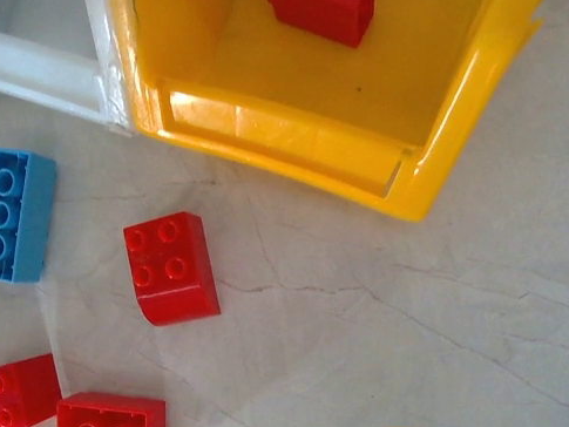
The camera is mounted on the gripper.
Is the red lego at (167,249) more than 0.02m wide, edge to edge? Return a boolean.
True
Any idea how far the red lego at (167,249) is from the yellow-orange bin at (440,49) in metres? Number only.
0.137
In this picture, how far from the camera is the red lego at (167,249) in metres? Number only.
0.200
